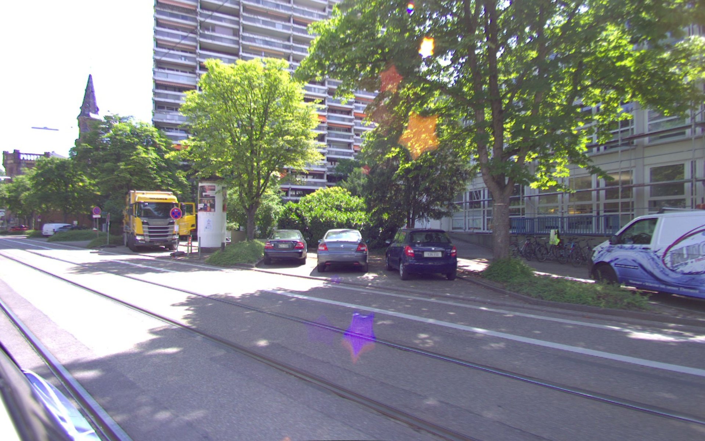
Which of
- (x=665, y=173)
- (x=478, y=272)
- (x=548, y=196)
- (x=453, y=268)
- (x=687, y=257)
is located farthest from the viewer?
(x=548, y=196)

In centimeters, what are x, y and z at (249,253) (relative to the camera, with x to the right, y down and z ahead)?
(-428, 148, 1614)

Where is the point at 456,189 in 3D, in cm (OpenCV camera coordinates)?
(536, -144, 1793)

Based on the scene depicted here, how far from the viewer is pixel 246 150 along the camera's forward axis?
17.6 meters

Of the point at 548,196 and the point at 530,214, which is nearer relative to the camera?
the point at 548,196

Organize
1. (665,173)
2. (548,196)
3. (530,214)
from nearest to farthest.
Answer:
(665,173), (548,196), (530,214)

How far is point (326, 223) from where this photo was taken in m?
21.5

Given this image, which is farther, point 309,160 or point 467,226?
point 467,226

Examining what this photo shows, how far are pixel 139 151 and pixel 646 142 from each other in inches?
1275

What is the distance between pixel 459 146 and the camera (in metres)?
14.5

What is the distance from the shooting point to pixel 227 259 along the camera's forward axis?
15.1m

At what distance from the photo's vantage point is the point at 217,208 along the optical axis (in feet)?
67.8

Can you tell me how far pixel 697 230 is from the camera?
708cm

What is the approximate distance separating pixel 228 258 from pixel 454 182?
1059cm

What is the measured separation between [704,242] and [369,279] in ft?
25.1

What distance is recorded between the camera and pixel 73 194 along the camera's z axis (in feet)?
161

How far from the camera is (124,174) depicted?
28.3m

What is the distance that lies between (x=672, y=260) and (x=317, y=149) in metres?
14.3

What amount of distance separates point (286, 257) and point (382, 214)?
572cm

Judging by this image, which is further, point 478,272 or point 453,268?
point 478,272

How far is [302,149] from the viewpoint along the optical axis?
19.8 meters

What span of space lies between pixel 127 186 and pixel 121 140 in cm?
482

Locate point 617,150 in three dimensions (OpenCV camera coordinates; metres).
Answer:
(12.28, -3.04, 16.61)
